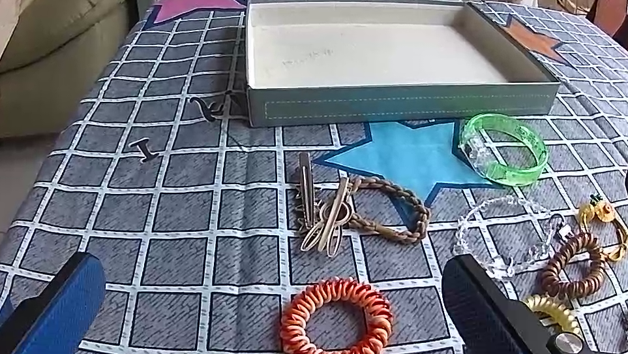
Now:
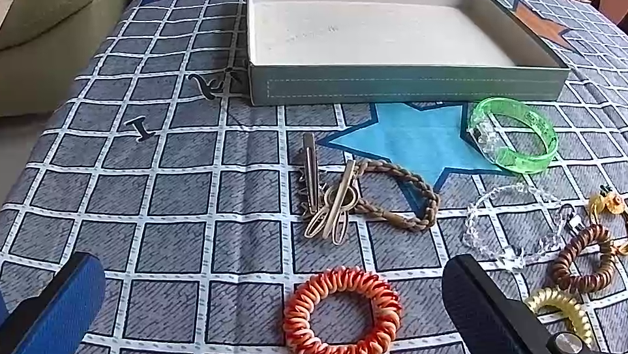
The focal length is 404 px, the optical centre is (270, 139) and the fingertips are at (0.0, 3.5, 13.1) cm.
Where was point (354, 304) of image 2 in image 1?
[347, 312]
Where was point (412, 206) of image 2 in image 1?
[404, 219]
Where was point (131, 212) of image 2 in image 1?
[136, 229]
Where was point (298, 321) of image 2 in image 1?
[294, 328]
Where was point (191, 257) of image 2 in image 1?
[193, 270]
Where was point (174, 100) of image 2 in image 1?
[176, 123]
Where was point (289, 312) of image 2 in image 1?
[286, 320]
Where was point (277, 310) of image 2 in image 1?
[275, 319]
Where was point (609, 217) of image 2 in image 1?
[599, 225]
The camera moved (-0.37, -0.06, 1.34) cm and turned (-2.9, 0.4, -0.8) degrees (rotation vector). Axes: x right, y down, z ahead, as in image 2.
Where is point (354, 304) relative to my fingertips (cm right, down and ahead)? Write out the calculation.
In image 1: (347, 312)
Lens distortion: too large to triangulate
Estimated depth ≈ 18.4 cm
Right of the camera ≈ 4.1 cm
Down from the camera ≈ 8.1 cm
From the fingertips = (right, down, depth) - fingertips = (4.1, 8.1, 18.4) - (0.0, 3.5, 13.1) = (4.1, 4.6, 5.3) cm
Between the fingers? no
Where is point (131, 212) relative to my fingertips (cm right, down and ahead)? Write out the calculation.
In image 1: (136, 229)
Lens distortion: small
Without the rotation = (136, 229) rotated by (2.9, -0.4, 0.8) degrees = (133, 206)
Parallax in y = 206 - 212 = -6 px, too small to triangulate
Estimated depth ≈ 23.3 cm
Right of the camera ≈ -8.5 cm
Down from the camera ≈ 4.4 cm
From the fingertips = (right, down, depth) - fingertips = (-8.5, 4.4, 23.3) - (0.0, 3.5, 13.1) = (-8.5, 0.9, 10.2) cm
Between the fingers? no
